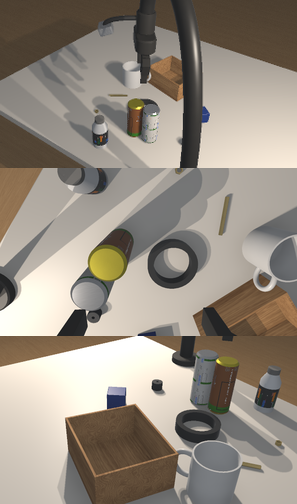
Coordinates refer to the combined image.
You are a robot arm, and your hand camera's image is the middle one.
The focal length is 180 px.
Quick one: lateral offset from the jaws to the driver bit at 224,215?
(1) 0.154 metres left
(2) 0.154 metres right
(2) 0.154 metres right

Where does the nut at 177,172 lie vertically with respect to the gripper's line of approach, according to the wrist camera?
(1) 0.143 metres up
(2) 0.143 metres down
(1) 0.143 metres up

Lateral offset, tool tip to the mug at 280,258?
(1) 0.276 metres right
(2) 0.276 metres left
(1) 0.276 metres right

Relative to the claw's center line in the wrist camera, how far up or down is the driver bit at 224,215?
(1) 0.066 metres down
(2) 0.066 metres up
(2) 0.066 metres up

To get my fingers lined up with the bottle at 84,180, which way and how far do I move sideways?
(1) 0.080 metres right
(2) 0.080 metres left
(2) 0.080 metres left

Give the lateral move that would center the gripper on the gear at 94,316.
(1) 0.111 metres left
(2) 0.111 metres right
(1) 0.111 metres left

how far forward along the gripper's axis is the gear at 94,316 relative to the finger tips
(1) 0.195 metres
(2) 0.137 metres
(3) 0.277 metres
(1) 0.195 metres

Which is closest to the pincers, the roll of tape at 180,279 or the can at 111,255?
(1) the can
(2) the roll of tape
(1) the can

